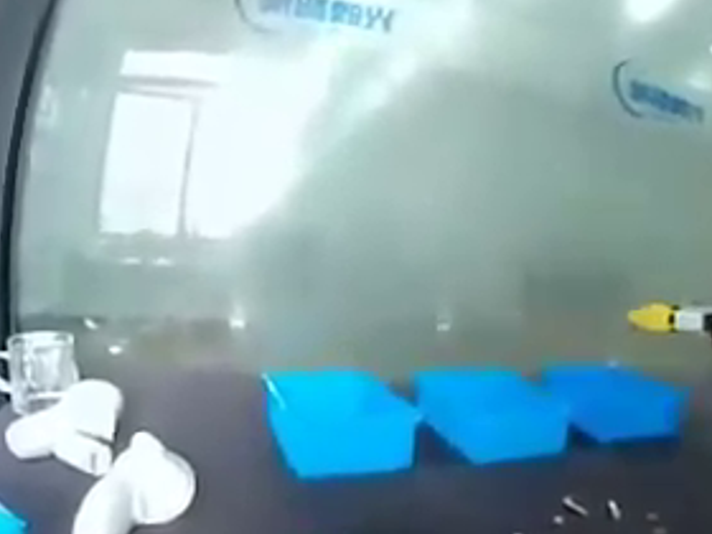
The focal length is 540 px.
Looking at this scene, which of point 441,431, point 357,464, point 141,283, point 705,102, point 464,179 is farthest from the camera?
point 705,102

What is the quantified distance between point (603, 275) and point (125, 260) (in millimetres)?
763

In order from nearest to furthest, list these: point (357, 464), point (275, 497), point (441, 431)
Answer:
point (275, 497), point (357, 464), point (441, 431)

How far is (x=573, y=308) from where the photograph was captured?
849 millimetres

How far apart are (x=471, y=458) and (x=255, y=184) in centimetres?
45.7

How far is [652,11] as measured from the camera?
2.771 ft

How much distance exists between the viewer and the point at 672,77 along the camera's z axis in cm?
86.5

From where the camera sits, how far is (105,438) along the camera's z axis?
0.458 meters

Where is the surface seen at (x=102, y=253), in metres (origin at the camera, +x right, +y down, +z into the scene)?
(-0.355, -0.028, 0.688)

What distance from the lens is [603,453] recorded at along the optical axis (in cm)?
47.9

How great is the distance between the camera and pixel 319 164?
0.742 meters

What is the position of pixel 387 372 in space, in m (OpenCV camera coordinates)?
(0.045, 0.154, 0.789)

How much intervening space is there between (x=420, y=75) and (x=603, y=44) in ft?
1.155

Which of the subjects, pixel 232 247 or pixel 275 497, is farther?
pixel 232 247

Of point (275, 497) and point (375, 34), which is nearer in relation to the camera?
point (275, 497)

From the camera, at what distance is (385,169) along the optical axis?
763 mm

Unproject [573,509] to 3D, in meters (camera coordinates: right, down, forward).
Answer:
(0.162, 0.190, 0.366)

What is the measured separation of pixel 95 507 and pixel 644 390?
2.000ft

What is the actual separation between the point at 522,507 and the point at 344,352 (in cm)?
42.4

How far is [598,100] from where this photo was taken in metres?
0.831

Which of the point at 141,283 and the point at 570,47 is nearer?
the point at 141,283

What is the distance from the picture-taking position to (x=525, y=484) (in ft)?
1.382

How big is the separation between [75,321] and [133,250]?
130 mm
